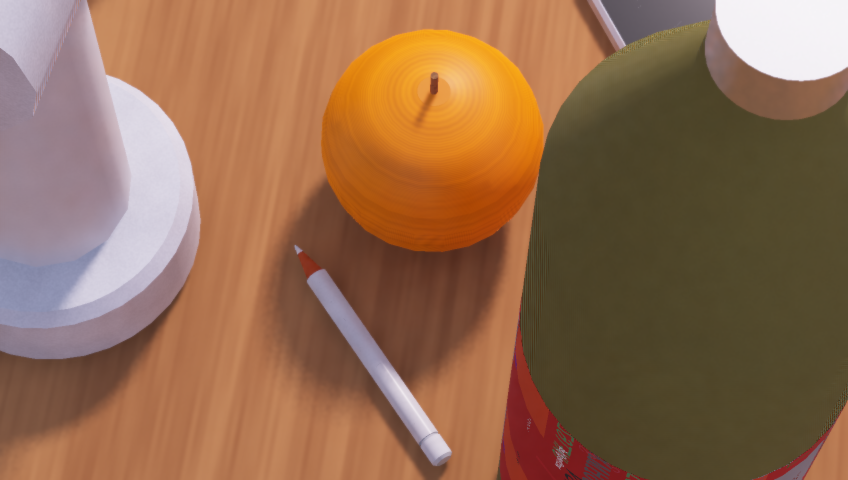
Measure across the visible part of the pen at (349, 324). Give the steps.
Actual span ≈ 9.2 cm
Endpoints: (295, 246), (444, 462)
Apparent span = √((444 − 295)² + (462 − 246)²) = 262 px
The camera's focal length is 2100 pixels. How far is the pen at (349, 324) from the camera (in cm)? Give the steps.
Distance = focal length × actual span ÷ apparent span = 2100 × 9.2 ÷ 262 = 73.7 cm
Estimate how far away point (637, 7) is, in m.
0.751
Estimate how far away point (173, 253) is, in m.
0.684
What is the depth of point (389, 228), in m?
0.681
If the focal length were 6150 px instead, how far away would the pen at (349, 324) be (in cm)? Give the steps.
Distance = focal length × actual span ÷ apparent span = 6150 × 9.2 ÷ 262 = 216.0 cm
